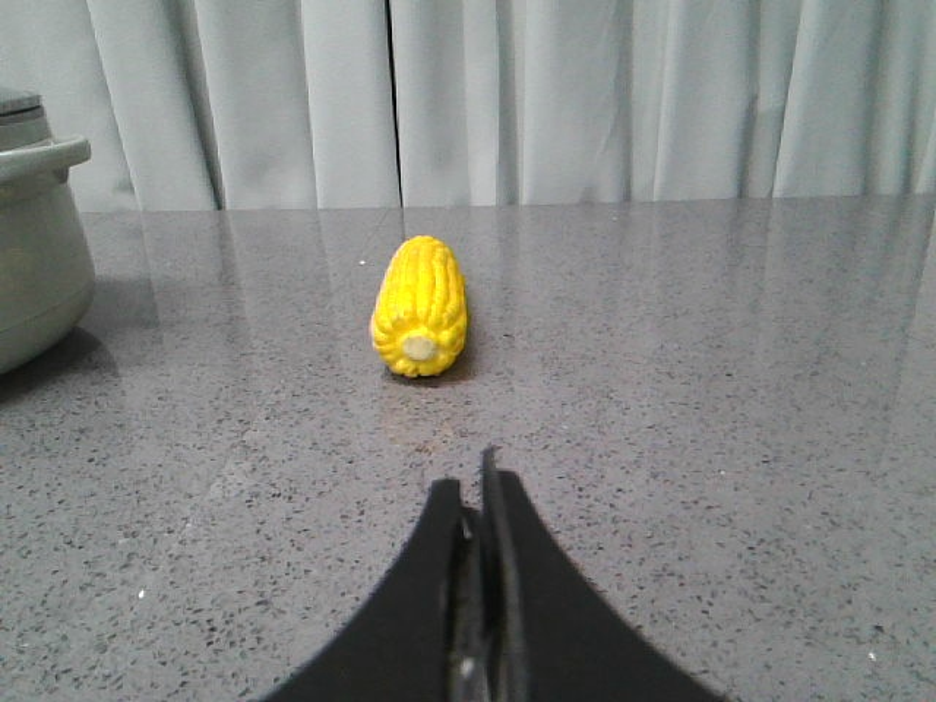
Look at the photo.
Lining my fingers up with the corn seen at (421, 307) takes a sideways move of 1 inch to the left.
